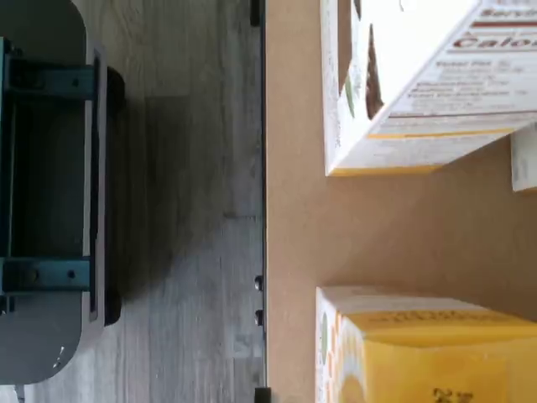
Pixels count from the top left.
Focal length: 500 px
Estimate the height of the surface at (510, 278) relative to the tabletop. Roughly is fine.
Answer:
0.00 m
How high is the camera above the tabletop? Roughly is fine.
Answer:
0.25 m
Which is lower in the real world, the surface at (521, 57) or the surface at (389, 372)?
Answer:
the surface at (389, 372)
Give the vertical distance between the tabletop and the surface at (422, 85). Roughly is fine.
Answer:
0.15 m
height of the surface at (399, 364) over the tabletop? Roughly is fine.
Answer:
0.13 m
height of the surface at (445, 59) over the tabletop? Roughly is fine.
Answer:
0.16 m
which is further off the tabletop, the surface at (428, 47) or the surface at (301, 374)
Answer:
the surface at (428, 47)
